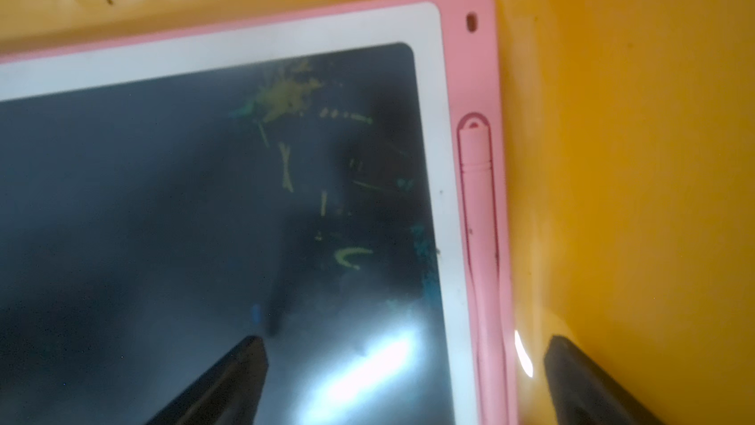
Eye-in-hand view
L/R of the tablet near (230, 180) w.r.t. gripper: left
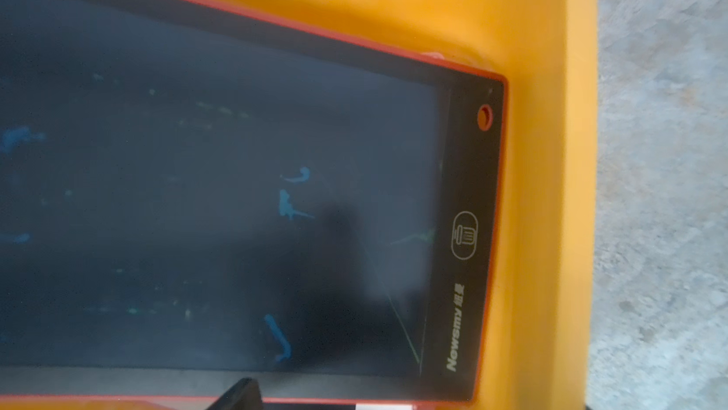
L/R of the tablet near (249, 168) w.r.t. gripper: left
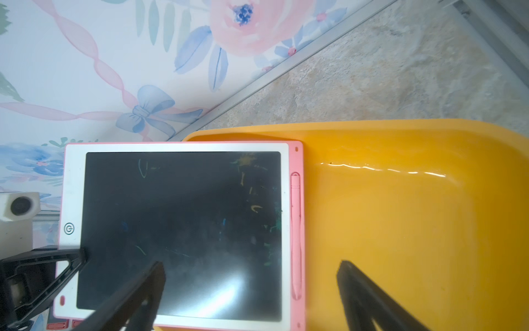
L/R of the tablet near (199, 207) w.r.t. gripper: left
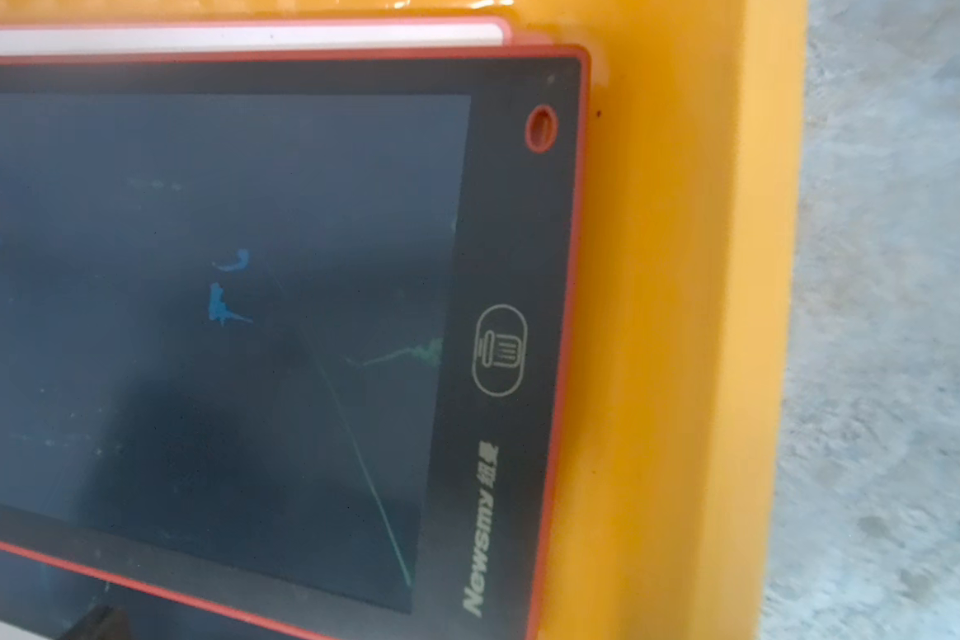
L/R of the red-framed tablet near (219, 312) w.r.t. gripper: left
